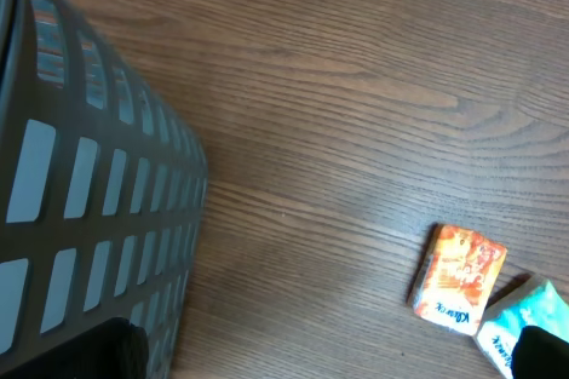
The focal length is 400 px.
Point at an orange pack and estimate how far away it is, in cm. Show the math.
Pixel: (465, 257)
Edges: (439, 323), (474, 232)
Apparent size = sqrt((474 - 439)**2 + (323 - 232)**2) = 97 px
Physical size ~ 7.6 cm
Depth = focal length * physical size / apparent size = 400 * 7.6 / 97 = 31.3 cm
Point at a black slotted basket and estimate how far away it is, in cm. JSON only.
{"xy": [67, 230], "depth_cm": 12.6}
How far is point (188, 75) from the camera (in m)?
0.339
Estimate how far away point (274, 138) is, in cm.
33.6
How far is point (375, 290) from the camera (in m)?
0.333
